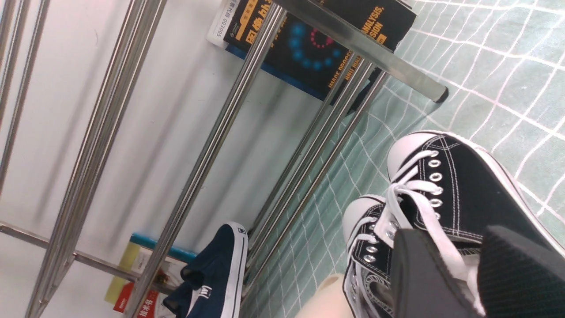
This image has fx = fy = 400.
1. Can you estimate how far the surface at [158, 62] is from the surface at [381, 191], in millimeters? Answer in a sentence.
Measured in 3D, the distance from the surface at [381, 191] to the surface at [158, 62] is 457 mm.
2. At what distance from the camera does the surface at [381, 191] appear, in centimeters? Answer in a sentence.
In camera coordinates, the surface at [381, 191] has a depth of 52.5 cm.
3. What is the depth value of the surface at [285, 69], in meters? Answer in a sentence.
The surface at [285, 69] appears at a camera distance of 0.688 m.
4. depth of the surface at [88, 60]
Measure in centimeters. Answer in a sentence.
The distance from the camera to the surface at [88, 60] is 71.2 cm.
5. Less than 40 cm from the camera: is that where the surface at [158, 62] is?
no
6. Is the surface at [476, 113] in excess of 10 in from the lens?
yes
